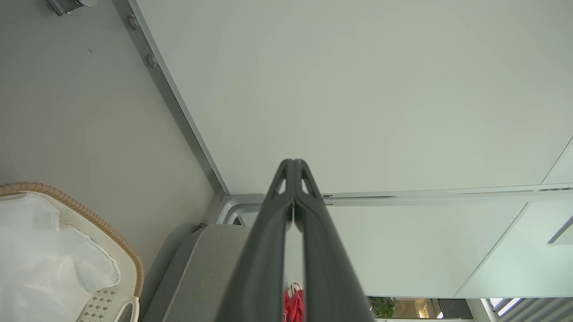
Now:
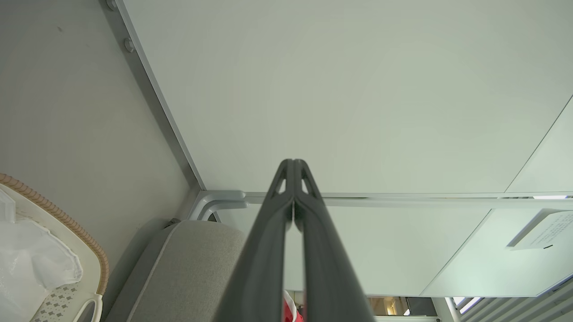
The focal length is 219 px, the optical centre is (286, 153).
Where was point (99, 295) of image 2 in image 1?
[136, 297]
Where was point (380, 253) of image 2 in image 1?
[409, 253]
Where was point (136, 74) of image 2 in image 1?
[160, 88]
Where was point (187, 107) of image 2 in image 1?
[209, 115]
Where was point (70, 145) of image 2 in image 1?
[104, 157]
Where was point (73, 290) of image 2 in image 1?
[112, 293]
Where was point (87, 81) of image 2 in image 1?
[116, 97]
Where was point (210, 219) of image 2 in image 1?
[235, 222]
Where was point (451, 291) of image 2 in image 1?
[488, 292]
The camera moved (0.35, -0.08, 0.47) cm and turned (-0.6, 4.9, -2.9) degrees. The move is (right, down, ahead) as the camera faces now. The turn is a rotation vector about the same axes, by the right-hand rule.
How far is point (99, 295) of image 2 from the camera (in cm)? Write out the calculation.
Same point in image 1: (136, 297)
Lens distortion: too large to triangulate
Estimated depth ≈ 35.5 cm
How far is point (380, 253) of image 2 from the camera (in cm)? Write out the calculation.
Same point in image 1: (409, 253)
Lens distortion: small
Without the rotation = (409, 253) rotated by (0.6, -4.9, 2.9) degrees = (380, 252)
Parallax in y = 252 − 253 = -1 px, too small to triangulate
Estimated depth ≈ 99.2 cm
